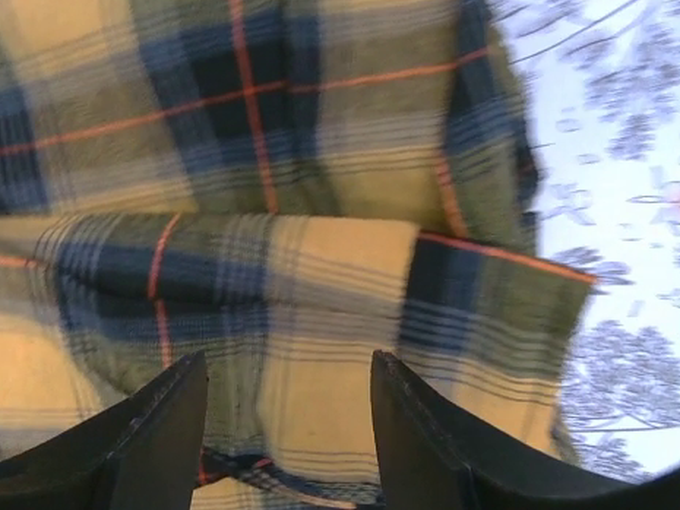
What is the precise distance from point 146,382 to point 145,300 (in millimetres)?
33

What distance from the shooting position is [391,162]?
7.81 inches

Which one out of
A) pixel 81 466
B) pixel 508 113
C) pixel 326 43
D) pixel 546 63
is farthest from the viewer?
pixel 546 63

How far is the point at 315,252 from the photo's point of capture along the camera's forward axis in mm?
197

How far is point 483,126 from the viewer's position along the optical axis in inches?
6.87

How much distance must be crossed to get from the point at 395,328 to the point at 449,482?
125 mm

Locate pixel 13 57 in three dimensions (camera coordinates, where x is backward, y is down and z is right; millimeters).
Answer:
(-219, -78, -128)

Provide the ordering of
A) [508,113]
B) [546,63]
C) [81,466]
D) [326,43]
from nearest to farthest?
[81,466] < [508,113] < [326,43] < [546,63]

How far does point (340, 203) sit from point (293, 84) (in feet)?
0.149

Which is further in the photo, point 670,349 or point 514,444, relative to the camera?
point 670,349

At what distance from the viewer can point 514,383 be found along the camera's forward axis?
191 millimetres

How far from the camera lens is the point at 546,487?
66 millimetres

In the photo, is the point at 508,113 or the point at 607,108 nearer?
the point at 508,113

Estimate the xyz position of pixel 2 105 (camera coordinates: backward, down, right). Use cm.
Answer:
(-22.3, -6.0, -13.6)

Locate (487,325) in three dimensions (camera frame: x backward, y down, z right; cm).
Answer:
(-18.9, 2.3, 4.8)

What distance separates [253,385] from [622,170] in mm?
166

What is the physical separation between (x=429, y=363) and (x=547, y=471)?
0.409ft

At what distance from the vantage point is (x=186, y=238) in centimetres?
20.0

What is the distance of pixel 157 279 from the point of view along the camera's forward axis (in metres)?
0.198

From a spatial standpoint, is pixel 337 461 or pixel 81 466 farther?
pixel 337 461

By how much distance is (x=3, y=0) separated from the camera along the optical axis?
0.217m

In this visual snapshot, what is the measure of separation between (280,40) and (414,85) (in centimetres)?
4.9

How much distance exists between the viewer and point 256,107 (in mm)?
205
